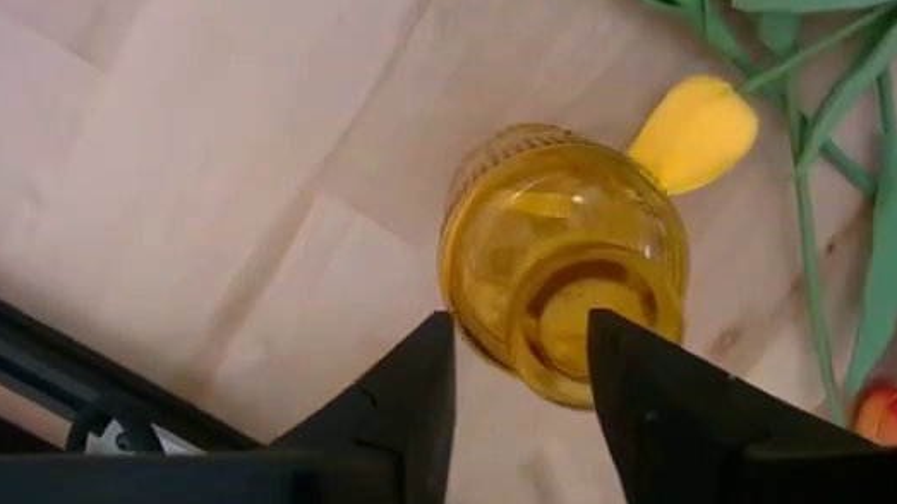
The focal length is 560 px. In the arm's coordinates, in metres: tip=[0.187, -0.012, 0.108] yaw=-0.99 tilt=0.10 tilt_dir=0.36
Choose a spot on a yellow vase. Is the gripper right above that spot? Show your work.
Yellow vase: pixel (565, 261)
Going straight down, the gripper lands at: (516, 326)
Gap right in the picture ≈ 0.010 m
Gap up in the picture ≈ 0.013 m
Picture right, in the arm's axes = (cos(yaw), sin(yaw)) = (cos(-0.99), sin(-0.99)) = (0.549, -0.836)
Picture up, in the arm's axes = (-sin(yaw), cos(yaw)) = (0.836, 0.549)
Move = gap right × picture right + gap up × picture up = 0.010 × (0.549, -0.836) + 0.013 × (0.836, 0.549) = (0.016, -0.001) m
Goal = tip + move = (0.187, -0.012) + (0.016, -0.001) = (0.203, -0.013) m
Length of the move = √(0.016² + (-0.001)²) = 0.016 m
Lined up (within 0.02 m)? 0.016 < 0.02, so yes
